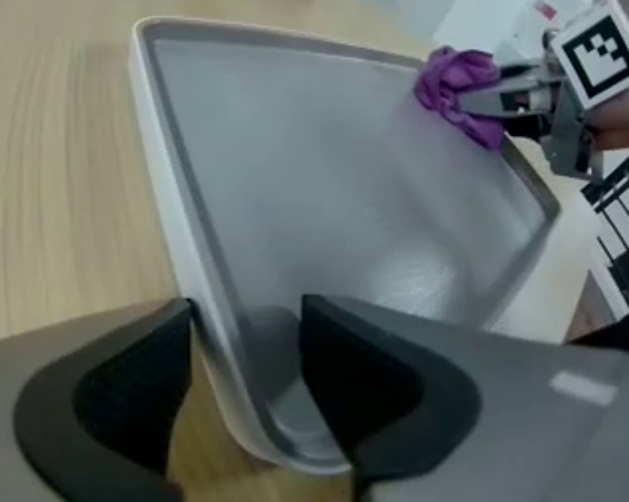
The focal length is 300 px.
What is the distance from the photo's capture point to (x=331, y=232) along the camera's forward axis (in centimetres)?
15.3

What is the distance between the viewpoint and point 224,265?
12.6cm

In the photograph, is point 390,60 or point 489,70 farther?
point 390,60

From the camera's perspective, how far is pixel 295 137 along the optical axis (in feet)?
0.53

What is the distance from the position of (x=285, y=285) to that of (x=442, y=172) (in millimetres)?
137

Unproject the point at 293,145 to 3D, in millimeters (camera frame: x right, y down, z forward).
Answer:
(-10, -58, 159)

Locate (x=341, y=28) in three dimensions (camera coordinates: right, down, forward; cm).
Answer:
(5.6, -33.1, 37.7)

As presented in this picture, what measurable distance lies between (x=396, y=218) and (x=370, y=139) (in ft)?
0.18

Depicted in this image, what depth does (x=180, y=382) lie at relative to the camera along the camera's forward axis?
9.4 centimetres

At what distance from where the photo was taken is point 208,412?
0.10 meters

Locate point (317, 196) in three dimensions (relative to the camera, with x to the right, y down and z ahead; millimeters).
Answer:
(2, -26, 147)

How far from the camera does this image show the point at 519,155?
0.983 feet

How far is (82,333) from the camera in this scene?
0.06 metres

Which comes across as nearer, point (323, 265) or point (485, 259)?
point (323, 265)

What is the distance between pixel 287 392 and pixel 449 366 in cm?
7.1

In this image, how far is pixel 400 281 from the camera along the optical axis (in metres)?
0.15

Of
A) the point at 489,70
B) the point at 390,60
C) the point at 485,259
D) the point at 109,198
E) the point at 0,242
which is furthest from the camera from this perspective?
the point at 390,60

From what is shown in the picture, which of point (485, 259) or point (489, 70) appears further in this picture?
point (489, 70)

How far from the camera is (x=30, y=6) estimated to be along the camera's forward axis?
124 mm

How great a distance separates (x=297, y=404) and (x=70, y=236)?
11.3 cm

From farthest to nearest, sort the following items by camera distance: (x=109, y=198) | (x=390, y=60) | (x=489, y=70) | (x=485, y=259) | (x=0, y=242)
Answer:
(x=390, y=60), (x=489, y=70), (x=485, y=259), (x=109, y=198), (x=0, y=242)

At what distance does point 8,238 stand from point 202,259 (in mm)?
83

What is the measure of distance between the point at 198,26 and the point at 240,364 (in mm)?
226
